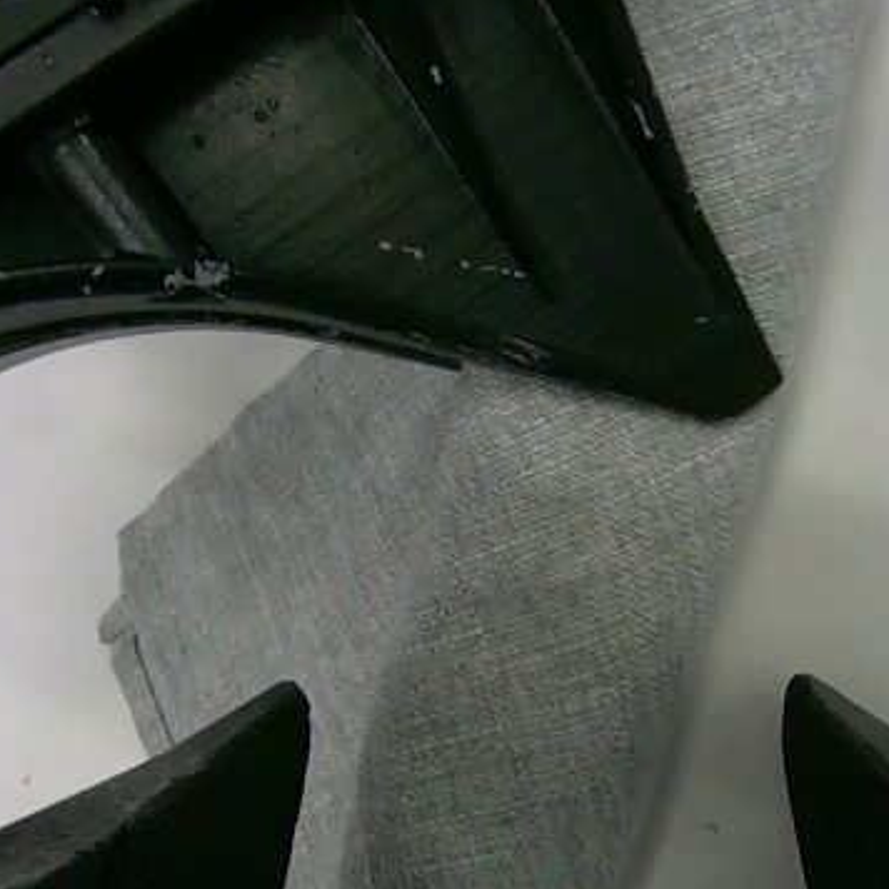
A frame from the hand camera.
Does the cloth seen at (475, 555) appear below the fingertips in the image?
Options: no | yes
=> no
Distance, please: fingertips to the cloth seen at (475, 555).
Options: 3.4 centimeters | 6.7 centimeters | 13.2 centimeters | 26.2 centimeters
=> 3.4 centimeters
